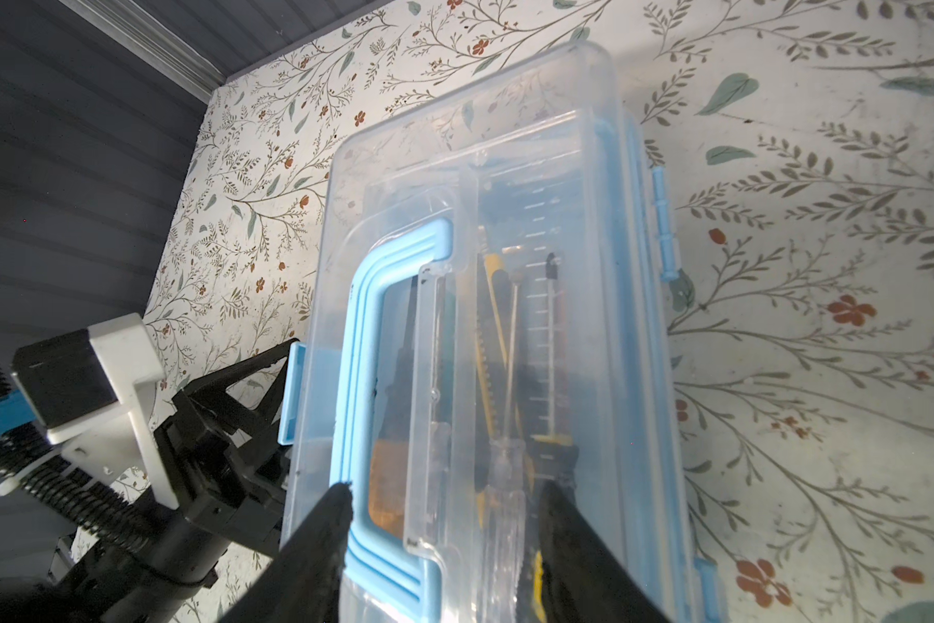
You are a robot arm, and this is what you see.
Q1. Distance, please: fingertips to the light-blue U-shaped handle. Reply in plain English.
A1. Distance from the fingertips to the light-blue U-shaped handle: 4.5 centimeters.

